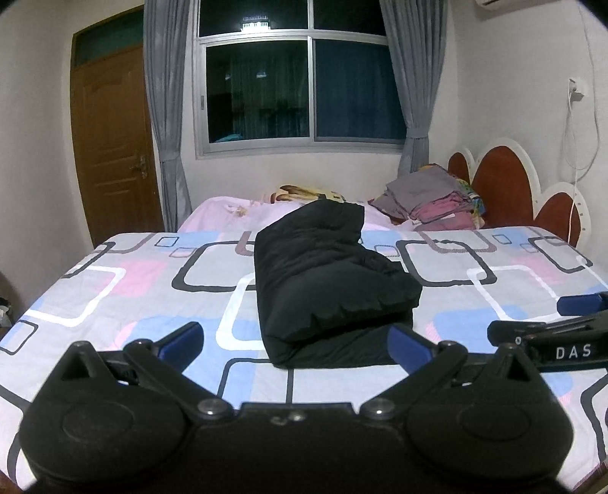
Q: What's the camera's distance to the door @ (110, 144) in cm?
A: 173.1 cm
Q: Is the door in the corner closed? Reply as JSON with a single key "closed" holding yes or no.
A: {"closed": "yes"}
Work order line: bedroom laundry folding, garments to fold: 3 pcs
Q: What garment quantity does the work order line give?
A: 3 pcs
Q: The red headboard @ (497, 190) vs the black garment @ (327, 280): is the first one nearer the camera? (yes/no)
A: no
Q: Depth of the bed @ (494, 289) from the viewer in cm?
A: 57.7 cm
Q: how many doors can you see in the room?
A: There is one door in view.
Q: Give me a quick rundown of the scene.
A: It's a bedroom seen over a dark gripper with blue pads, with a black folded item lying on a patterned bedsheet. More fabric is piled at the far side of the bed. Behind it are a window with grey curtains and a brown door.
